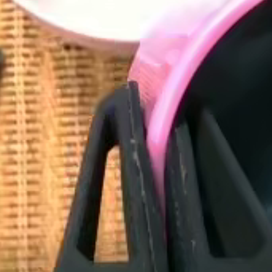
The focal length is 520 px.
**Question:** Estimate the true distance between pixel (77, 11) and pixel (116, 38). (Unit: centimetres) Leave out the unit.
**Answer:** 6

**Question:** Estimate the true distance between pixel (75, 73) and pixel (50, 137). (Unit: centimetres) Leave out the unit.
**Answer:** 4

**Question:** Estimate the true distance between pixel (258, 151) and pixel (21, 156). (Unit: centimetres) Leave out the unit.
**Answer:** 15

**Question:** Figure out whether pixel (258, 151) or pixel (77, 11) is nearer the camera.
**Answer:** pixel (258, 151)

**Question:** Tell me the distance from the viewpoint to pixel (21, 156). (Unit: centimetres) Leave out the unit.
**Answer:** 26

